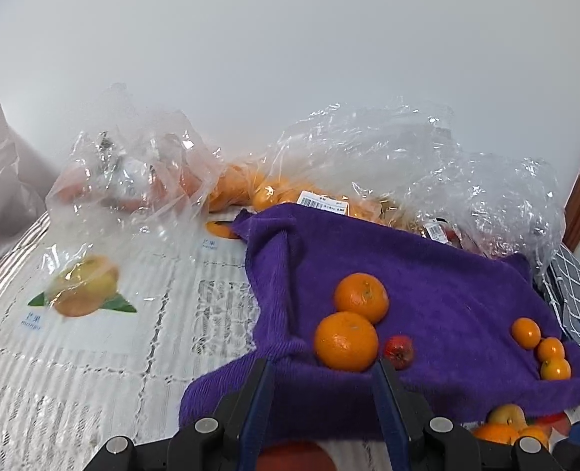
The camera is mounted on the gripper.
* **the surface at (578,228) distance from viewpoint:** 19.8 inches
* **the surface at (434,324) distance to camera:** 9.6 inches
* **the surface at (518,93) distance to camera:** 16.0 inches
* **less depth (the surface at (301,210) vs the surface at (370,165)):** the surface at (301,210)
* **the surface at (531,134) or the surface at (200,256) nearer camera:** the surface at (200,256)
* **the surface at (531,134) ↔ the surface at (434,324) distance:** 19.6 inches
